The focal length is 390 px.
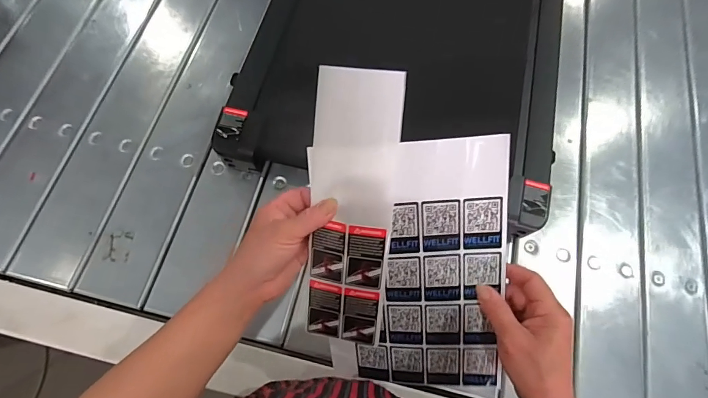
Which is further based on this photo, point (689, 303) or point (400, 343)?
point (689, 303)

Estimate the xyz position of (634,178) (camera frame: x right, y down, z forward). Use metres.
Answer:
(0.475, -0.035, 0.665)

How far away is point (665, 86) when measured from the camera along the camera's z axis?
2.500 ft

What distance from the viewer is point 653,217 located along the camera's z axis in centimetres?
65.6

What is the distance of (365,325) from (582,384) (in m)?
0.398

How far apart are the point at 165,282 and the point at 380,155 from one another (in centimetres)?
40.1

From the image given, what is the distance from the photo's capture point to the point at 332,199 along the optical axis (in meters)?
0.354

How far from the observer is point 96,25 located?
0.728 m

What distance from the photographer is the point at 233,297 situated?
1.077 ft

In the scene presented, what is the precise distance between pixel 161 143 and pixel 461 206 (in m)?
0.498

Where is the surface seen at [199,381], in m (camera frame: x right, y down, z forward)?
(-0.131, 0.154, 0.332)

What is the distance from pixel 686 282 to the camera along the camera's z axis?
0.606 m

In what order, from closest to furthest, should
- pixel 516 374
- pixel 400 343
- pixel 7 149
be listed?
pixel 516 374, pixel 400 343, pixel 7 149

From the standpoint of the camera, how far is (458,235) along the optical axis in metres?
0.357

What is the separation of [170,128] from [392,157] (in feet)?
1.480

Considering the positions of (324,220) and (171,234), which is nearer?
(324,220)

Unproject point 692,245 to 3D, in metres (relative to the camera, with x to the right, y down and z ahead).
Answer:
(0.546, 0.074, 0.633)

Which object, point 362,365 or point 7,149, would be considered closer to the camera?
point 362,365

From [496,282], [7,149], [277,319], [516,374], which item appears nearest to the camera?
[516,374]

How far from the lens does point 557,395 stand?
306mm

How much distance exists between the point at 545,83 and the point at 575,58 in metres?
0.189

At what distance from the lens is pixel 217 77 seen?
0.689 meters

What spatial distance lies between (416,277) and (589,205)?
0.428 metres
